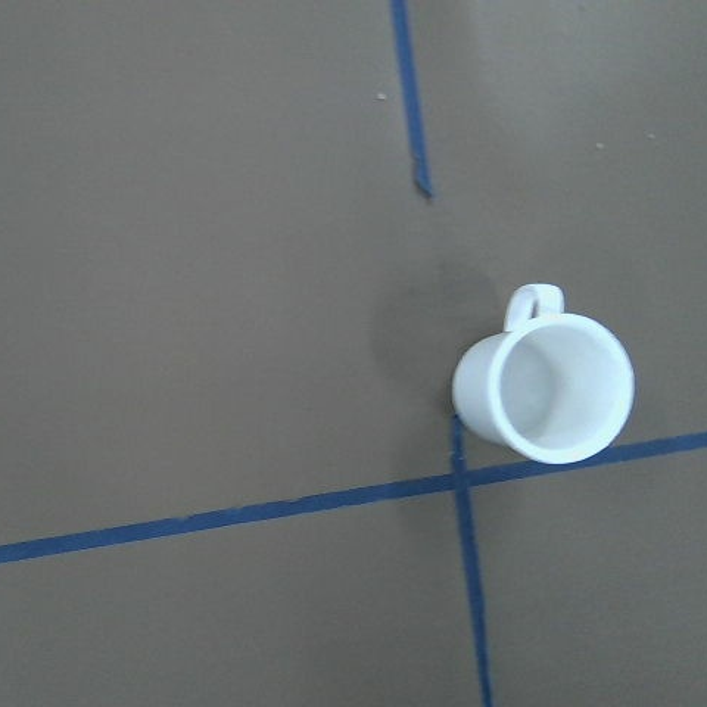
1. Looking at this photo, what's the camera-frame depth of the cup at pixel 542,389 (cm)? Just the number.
41.3
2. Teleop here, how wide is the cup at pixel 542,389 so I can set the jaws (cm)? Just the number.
8.2
